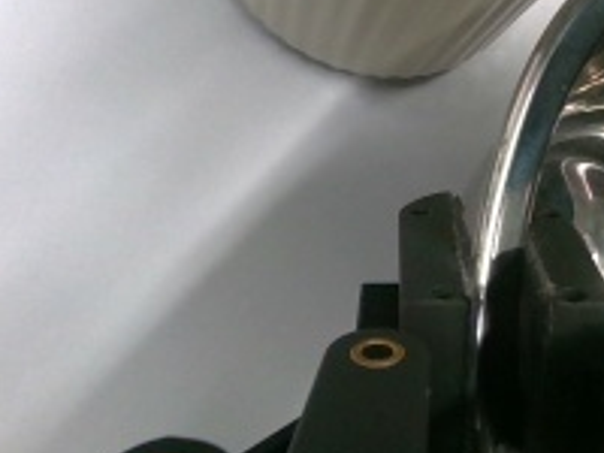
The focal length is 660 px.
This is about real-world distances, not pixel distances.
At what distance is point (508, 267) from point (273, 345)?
0.08 meters

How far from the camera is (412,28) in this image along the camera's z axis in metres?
0.13

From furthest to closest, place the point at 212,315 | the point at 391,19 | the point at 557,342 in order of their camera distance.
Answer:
the point at 212,315
the point at 391,19
the point at 557,342

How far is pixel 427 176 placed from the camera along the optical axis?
16.4cm

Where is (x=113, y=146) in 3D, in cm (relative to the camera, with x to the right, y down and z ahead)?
(-4.1, -1.8, 15.7)

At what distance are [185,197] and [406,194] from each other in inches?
2.05

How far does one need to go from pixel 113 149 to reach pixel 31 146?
1.6cm

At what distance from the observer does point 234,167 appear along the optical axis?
0.521 feet

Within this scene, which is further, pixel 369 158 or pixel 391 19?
pixel 369 158

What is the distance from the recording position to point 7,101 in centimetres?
15.6

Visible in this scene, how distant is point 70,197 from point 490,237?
103 millimetres

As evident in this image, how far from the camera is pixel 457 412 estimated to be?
7.8cm

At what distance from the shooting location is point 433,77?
167 millimetres

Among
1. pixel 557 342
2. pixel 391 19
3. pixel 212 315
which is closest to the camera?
pixel 557 342

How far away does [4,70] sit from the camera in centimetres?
15.7

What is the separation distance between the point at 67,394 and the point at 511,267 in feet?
0.34

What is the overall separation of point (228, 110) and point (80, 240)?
4.4cm

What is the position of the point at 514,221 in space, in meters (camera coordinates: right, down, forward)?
(0.028, -0.001, 0.084)

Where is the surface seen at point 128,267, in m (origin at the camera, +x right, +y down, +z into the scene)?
(-0.037, 0.009, 0.153)

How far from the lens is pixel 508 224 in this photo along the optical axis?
84mm

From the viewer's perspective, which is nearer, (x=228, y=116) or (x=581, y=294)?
(x=581, y=294)

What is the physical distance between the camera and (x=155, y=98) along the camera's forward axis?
6.27 inches
